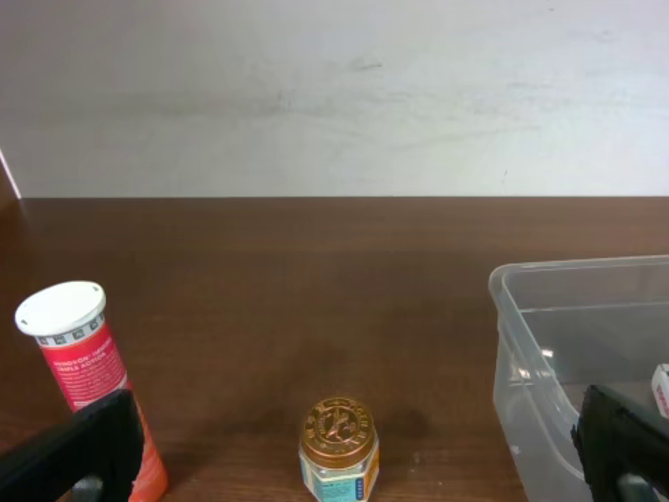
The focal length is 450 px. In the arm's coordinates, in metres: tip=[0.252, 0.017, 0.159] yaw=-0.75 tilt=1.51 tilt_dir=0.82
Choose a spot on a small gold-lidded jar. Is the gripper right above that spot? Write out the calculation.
Small gold-lidded jar: pixel (339, 437)
Going straight down, the gripper lands: below the image
Offset right in the image: about -0.015 m
Offset up in the image: about 0.093 m
Image right, in the arm's axes = (cos(yaw), sin(yaw)) = (cos(-0.75), sin(-0.75)) = (0.732, -0.682)
Image up, in the arm's axes = (-sin(yaw), cos(yaw)) = (0.682, 0.732)
Move = offset right * image right + offset up * image up = -0.015 * (0.732, -0.682) + 0.093 * (0.682, 0.732) = (0.052, 0.078) m
Goal = tip + move = (0.252, 0.017) + (0.052, 0.078) = (0.304, 0.095) m
Length of the move = sqrt(0.052^2 + 0.078^2) = 0.094 m
Lined up (within 0.02 m)? 0.094 >= 0.02, so no
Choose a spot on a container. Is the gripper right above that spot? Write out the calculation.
Container: pixel (602, 318)
Going straight down, the gripper lands: below the image
Offset right in the image: about 0.164 m
Offset up in the image: about 0.184 m
Image right, in the arm's axes = (cos(yaw), sin(yaw)) = (cos(-0.75), sin(-0.75)) = (0.732, -0.682)
Image up, in the arm's axes = (-sin(yaw), cos(yaw)) = (0.682, 0.732)
Move = offset right * image right + offset up * image up = 0.164 * (0.732, -0.682) + 0.184 * (0.682, 0.732) = (0.246, 0.023) m
Goal = tip + move = (0.252, 0.017) + (0.246, 0.023) = (0.498, 0.040) m
Length of the move = sqrt(0.246^2 + 0.023^2) = 0.247 m
Lined up (within 0.02 m)? 0.247 >= 0.02, so no
